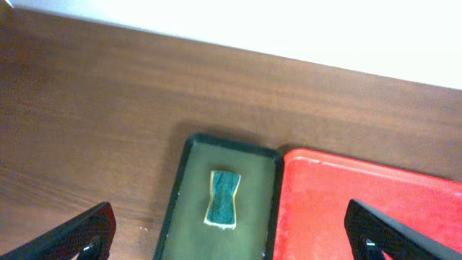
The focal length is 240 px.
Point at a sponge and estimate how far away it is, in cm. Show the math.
Pixel: (225, 180)
Endpoints: (219, 227), (227, 171)
Size in the image = √((227 - 219)² + (227 - 171)²) = 57 px
Actual size ≈ 9.5 cm
Depth = focal length · actual size / size in the image = 240 · 9.5 / 57 = 40.0 cm
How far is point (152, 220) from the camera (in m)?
0.42
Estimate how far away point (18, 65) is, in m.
0.50
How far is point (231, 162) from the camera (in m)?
0.46
